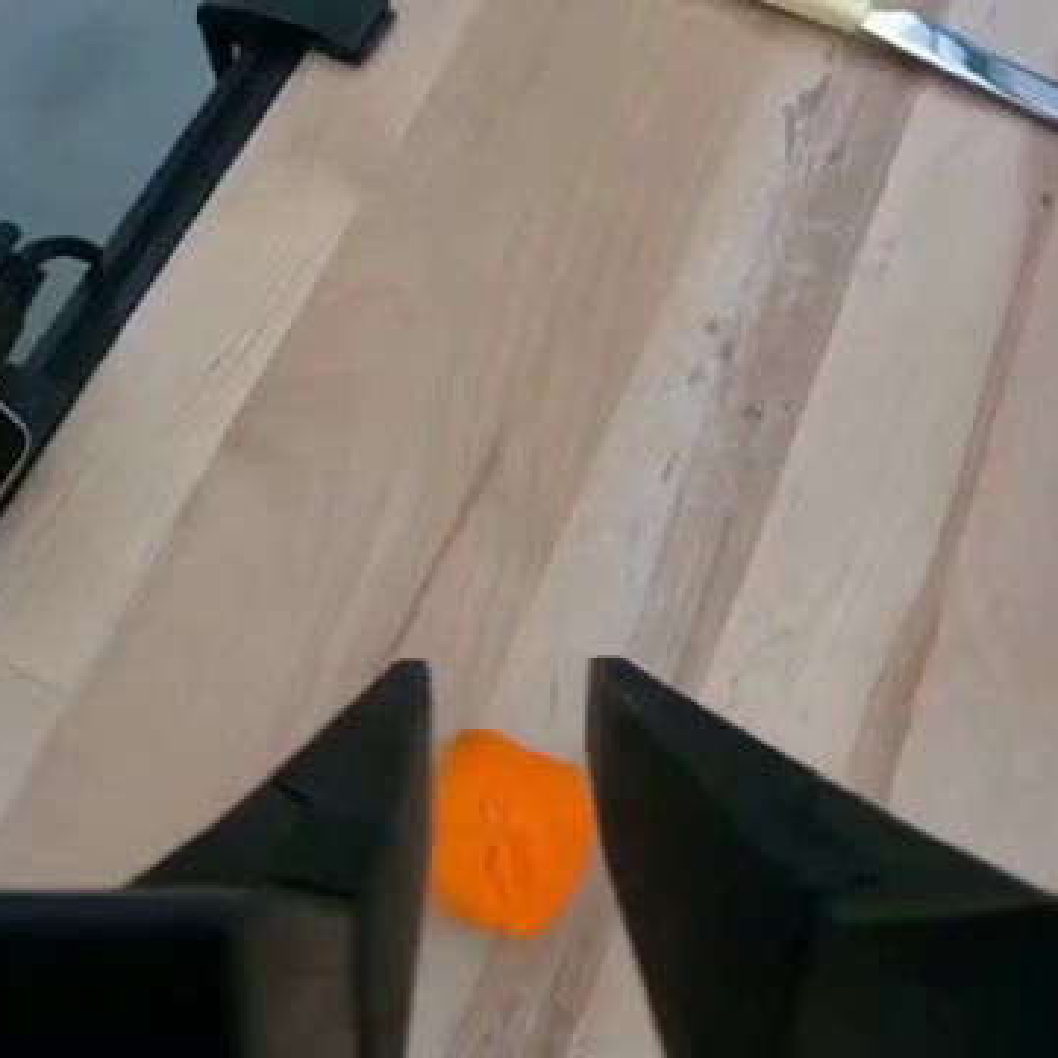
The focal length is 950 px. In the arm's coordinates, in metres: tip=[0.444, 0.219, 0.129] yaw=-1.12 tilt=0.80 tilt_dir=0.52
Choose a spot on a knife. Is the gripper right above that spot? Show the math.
Knife: pixel (947, 45)
Going straight down, the gripper lands at: (497, 819)
Gap right in the image ≈ 0.147 m
Gap up in the image ≈ 0.232 m
Image right, in the arm's axes = (cos(yaw), sin(yaw)) = (cos(-1.12), sin(-1.12)) = (0.436, -0.900)
Image up, in the arm's axes = (-sin(yaw), cos(yaw)) = (0.900, 0.436)
Move = gap right · image right + gap up · image up = 0.147 · (0.436, -0.900) + 0.232 · (0.900, 0.436) = (0.273, -0.031) m
Goal = tip + move = (0.444, 0.219) + (0.273, -0.031) = (0.717, 0.188) m
Distance to move = √(0.273² + (-0.031)²) = 0.275 m
Lined up (within 0.02 m)? 0.275 ≥ 0.02, so no
